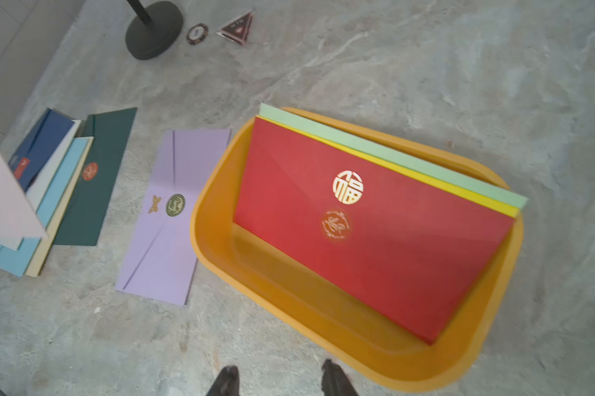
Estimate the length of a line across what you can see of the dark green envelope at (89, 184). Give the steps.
Physical size: about 22.1 cm
Edge pixels: (71, 245), (111, 112)
Size in the image = sqrt((111 - 71)^2 + (245 - 112)^2) = 139 px
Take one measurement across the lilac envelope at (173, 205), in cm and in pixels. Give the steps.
Physical size: about 22.4 cm
Edge pixels: (149, 297), (193, 130)
Size in the image = sqrt((193 - 149)^2 + (297 - 130)^2) = 173 px
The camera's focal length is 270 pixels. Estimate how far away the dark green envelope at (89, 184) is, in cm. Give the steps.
Depth = focal length * physical size / size in the image = 270 * 22.1 / 139 = 42.9 cm
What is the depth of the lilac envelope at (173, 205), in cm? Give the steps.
Depth = focal length * physical size / size in the image = 270 * 22.4 / 173 = 35.0 cm
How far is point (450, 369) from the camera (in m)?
0.17
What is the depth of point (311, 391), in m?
0.24
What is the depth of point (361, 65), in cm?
34.4
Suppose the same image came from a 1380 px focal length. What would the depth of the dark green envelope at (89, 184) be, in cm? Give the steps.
Depth = focal length * physical size / size in the image = 1380 * 22.1 / 139 = 219.4 cm
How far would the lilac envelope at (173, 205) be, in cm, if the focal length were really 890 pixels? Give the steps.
Depth = focal length * physical size / size in the image = 890 * 22.4 / 173 = 115.2 cm
